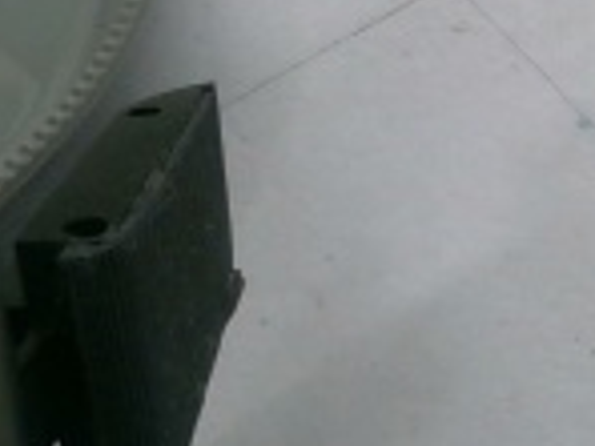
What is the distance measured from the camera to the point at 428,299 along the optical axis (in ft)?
0.481

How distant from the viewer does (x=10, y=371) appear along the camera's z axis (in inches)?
2.88

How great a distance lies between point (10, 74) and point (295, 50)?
2.12 inches

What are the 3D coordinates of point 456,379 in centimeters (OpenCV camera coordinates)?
(2.6, 2.6, 14.0)

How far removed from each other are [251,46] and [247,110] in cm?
1.5

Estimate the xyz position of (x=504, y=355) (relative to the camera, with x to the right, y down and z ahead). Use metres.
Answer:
(0.034, 0.022, 0.141)

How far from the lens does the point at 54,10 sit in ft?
0.596

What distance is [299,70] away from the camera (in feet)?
0.562

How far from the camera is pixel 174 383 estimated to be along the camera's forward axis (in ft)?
0.297

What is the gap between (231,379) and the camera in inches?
5.66

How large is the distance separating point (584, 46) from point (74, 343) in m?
0.124

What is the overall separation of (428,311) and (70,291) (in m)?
0.079

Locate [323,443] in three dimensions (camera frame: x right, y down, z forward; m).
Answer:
(0.005, 0.035, 0.137)

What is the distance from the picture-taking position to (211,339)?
0.347ft

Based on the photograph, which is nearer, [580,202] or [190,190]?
[190,190]

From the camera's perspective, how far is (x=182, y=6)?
0.594ft

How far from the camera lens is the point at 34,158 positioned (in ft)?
0.421

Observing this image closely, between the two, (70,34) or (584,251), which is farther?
(70,34)

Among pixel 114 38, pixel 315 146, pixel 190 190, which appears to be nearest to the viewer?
pixel 190 190

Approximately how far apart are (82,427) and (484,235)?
8.6 cm

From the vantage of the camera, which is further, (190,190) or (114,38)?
(114,38)

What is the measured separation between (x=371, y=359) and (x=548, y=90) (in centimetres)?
6.4

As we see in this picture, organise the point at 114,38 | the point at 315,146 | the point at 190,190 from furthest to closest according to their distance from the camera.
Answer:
the point at 315,146
the point at 114,38
the point at 190,190
